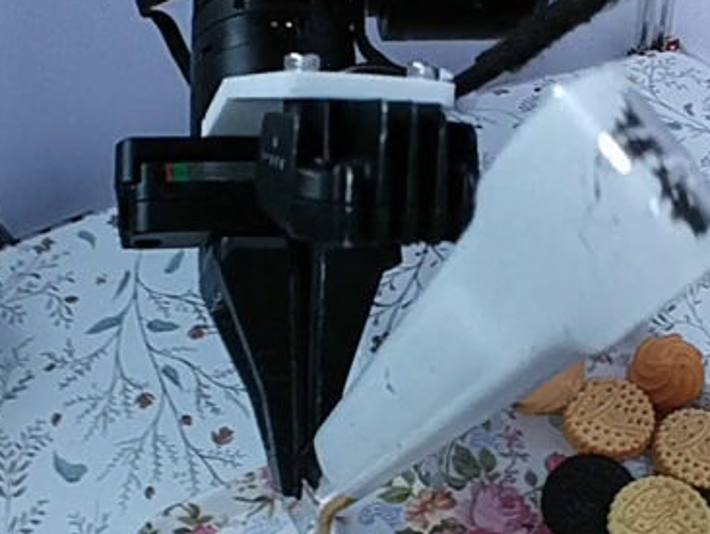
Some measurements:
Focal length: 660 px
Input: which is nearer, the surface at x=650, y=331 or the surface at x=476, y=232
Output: the surface at x=476, y=232
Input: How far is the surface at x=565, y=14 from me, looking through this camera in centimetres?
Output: 11 centimeters
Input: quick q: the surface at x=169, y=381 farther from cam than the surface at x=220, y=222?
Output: yes
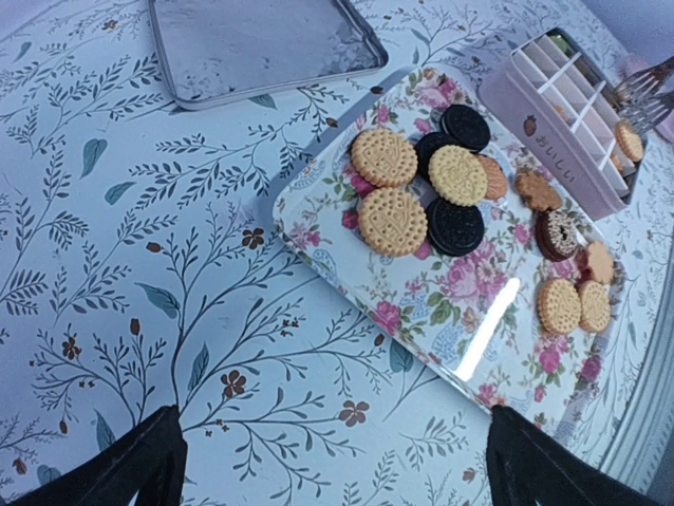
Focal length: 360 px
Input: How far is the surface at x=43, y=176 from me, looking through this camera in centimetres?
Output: 19 centimeters
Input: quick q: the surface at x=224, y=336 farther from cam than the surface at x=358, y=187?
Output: no
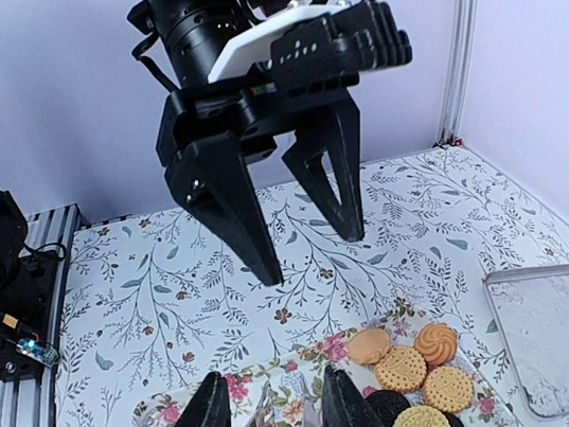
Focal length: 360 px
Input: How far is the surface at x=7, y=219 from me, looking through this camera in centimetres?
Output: 29 centimeters
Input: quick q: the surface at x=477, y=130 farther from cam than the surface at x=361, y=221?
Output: yes
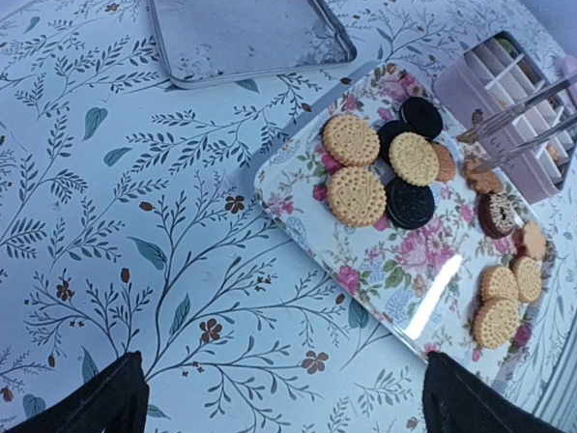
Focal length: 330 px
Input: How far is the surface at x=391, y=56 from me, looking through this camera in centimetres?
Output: 32 centimeters
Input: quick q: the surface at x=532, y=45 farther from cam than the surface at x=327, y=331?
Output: yes
